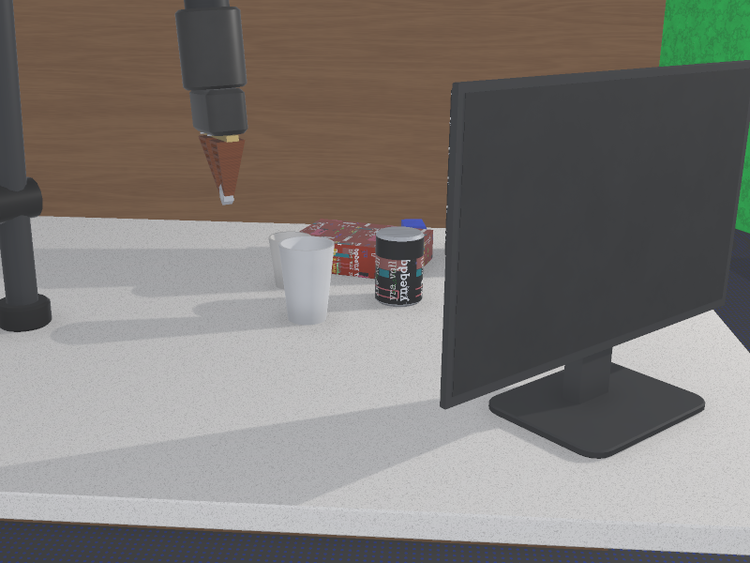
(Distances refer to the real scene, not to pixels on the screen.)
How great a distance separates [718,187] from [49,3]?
1.42 meters

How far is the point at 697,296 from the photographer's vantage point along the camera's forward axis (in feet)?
3.83

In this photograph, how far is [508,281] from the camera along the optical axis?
921 millimetres

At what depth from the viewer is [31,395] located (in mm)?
1099

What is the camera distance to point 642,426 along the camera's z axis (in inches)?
40.24

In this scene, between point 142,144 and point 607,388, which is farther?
point 142,144

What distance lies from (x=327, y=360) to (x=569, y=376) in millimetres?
319

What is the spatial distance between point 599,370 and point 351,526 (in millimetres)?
375

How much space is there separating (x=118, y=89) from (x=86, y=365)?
3.092ft

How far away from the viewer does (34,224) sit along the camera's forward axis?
185.9 centimetres

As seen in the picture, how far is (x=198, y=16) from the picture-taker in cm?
88.0

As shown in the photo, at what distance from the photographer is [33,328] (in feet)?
4.26

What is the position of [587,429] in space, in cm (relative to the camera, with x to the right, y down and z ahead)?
(23.3, 16.2, 101.4)

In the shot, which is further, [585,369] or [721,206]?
[721,206]

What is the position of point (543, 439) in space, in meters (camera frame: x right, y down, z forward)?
(0.184, 0.173, 1.011)

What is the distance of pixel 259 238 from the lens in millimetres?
1781

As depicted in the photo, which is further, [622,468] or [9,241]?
[9,241]
